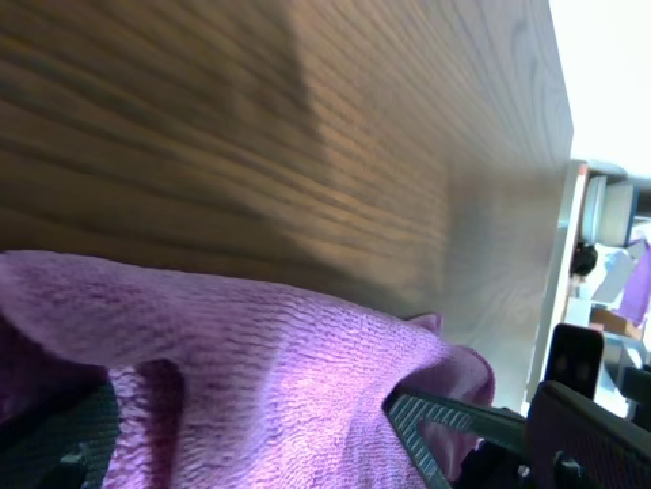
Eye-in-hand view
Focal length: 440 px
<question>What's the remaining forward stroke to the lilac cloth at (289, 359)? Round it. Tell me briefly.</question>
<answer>Around 3 cm to go.</answer>
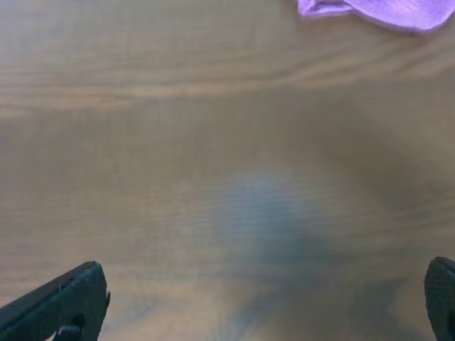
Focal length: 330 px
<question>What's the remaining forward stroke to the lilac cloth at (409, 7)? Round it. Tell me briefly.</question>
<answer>Around 32 cm to go.</answer>
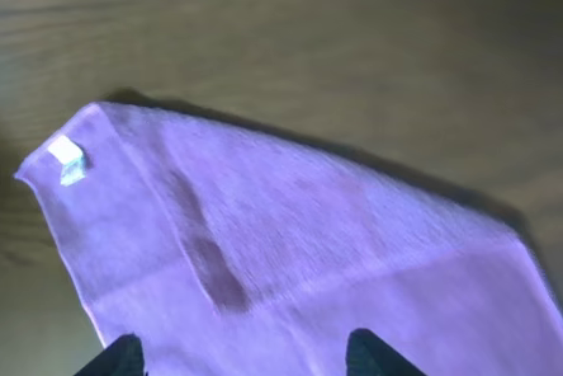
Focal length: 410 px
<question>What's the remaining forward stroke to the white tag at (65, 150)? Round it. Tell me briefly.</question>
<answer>Around 24 cm to go.</answer>
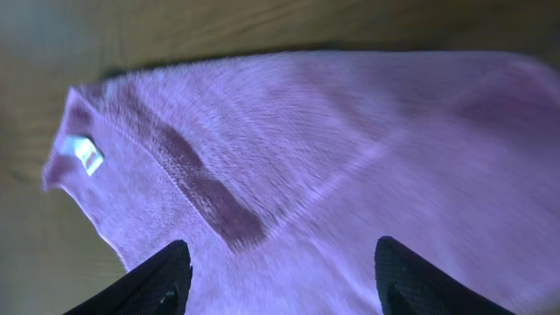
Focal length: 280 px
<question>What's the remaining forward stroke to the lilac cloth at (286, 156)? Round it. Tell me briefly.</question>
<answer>Around 10 cm to go.</answer>
